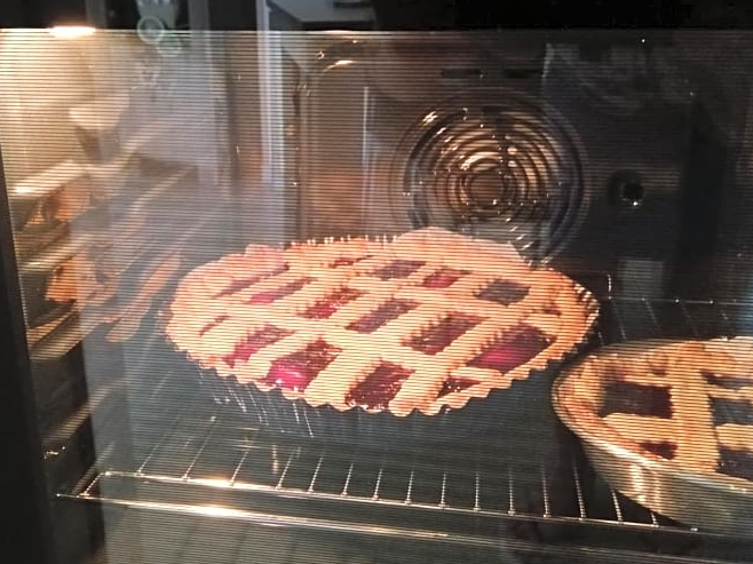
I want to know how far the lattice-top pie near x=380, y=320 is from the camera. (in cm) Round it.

~115 cm

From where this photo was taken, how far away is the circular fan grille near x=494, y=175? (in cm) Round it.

~110 cm

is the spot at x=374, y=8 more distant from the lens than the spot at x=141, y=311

no

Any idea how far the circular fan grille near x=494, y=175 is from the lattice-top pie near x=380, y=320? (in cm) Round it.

~15 cm

